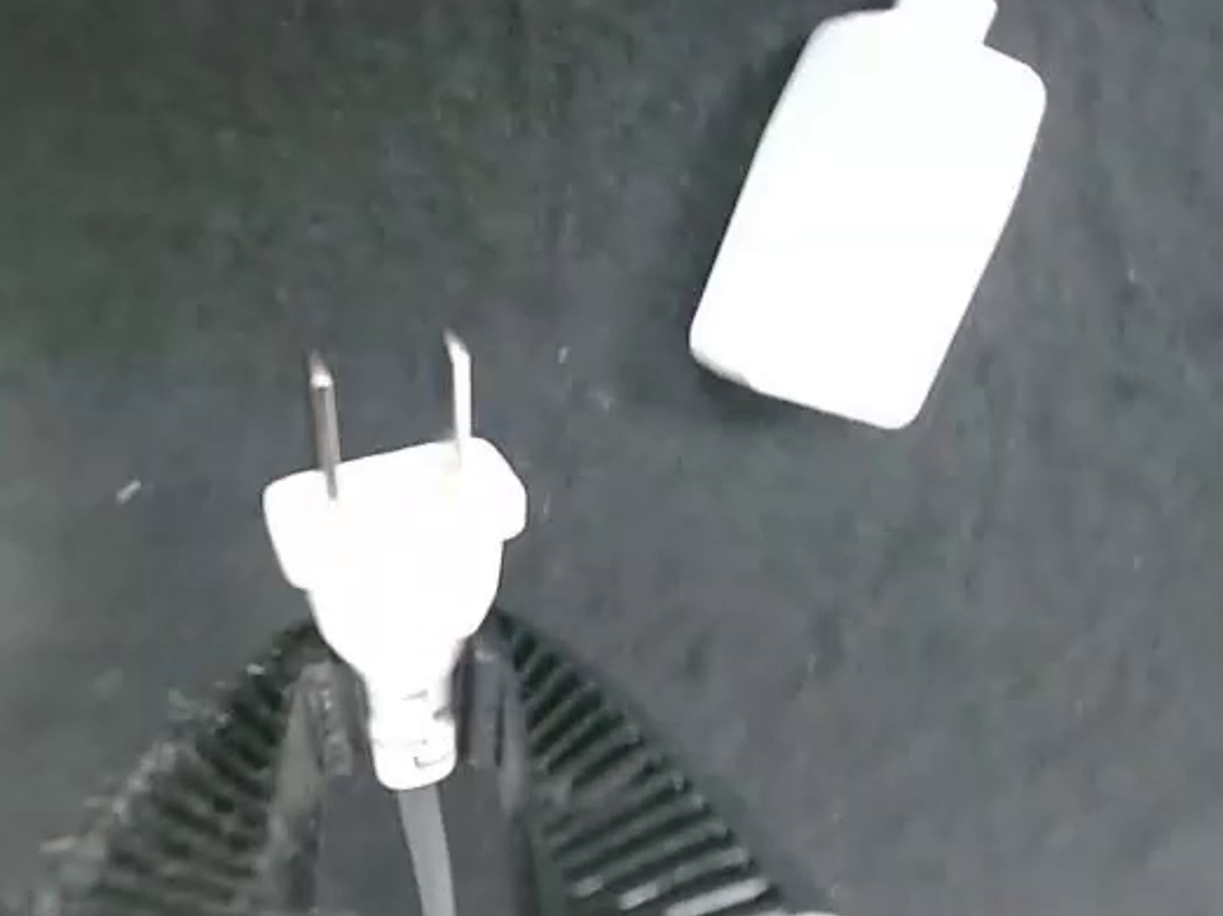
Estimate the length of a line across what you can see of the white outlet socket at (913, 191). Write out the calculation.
Actual size ~ 3.4 cm
Edge pixels: (767, 129), (1002, 229)
Apparent size = sqrt((1002 - 767)**2 + (229 - 129)**2) = 255 px
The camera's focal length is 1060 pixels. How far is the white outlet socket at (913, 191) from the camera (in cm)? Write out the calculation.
Distance = focal length * actual size / apparent size = 1060 * 3.4 / 255 = 14.1 cm
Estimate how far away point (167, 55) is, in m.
0.123
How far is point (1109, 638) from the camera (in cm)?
21.1
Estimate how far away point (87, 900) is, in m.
0.083
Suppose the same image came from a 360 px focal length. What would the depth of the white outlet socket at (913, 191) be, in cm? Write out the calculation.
Distance = focal length * actual size / apparent size = 360 * 3.4 / 255 = 4.8 cm
